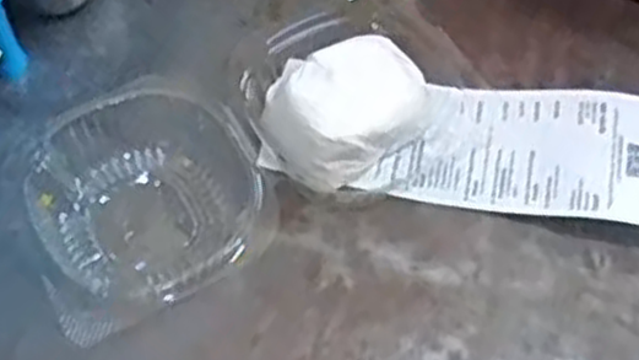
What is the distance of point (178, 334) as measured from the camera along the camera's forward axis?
0.479m

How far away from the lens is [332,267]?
50.1 centimetres

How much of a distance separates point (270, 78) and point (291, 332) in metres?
0.148

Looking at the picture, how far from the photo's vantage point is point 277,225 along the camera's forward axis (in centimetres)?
50.7

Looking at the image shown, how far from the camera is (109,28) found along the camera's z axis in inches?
22.34

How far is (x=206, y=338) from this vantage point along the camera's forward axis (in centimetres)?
48.0

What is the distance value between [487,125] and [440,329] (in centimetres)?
12.4

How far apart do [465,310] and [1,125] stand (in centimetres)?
27.8

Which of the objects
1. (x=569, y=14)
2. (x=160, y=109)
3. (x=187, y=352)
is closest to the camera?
(x=187, y=352)

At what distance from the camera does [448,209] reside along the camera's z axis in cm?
52.1

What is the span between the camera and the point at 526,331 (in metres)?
0.488

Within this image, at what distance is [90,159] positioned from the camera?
0.516m

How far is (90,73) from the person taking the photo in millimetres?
551

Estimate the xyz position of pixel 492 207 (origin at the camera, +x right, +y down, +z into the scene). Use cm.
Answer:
(9.4, 1.5, 51.9)

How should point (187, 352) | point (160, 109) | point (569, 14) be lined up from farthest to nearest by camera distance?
point (569, 14), point (160, 109), point (187, 352)

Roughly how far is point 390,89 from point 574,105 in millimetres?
107

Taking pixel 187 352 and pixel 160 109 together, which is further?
pixel 160 109

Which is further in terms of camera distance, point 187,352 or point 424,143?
point 424,143

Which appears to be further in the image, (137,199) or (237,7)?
(237,7)

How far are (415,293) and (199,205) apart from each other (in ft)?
0.411

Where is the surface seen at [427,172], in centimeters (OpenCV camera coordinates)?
(6.0, -0.4, 52.8)

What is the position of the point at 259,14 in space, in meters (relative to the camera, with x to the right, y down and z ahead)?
(-0.037, -0.102, 0.579)

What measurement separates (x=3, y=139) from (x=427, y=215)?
24.3 centimetres
